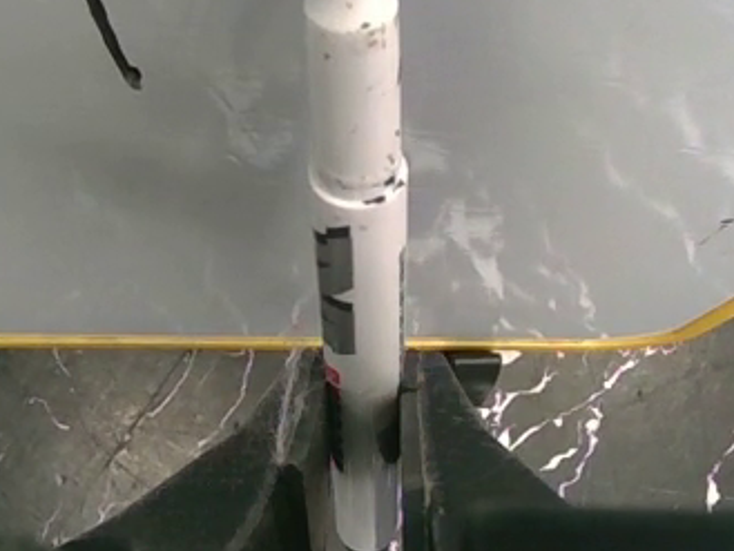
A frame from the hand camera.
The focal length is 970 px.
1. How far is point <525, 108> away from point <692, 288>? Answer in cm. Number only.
9.8
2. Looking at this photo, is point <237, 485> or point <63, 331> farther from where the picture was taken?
point <63, 331>
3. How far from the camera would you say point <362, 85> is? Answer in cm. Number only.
9.2
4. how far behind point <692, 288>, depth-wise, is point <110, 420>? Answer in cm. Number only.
7.8
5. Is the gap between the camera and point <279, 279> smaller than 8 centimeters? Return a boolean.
False
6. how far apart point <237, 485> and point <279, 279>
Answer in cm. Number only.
10.5
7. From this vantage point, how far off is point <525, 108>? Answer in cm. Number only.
11.7
